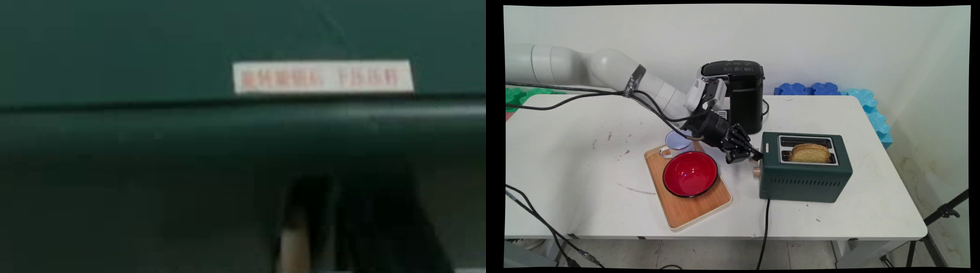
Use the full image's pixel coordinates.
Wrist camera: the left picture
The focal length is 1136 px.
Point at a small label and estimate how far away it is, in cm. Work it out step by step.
Pixel: (323, 78)
Endpoints: (232, 78), (411, 78)
Size in the image = 411 - 232 = 179 px
True size ≈ 3.1 cm
Depth = focal length × true size / size in the image = 1136 × 3.1 / 179 = 19.7 cm
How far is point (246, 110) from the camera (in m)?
0.194
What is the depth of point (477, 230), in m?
0.221
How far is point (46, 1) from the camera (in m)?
0.205
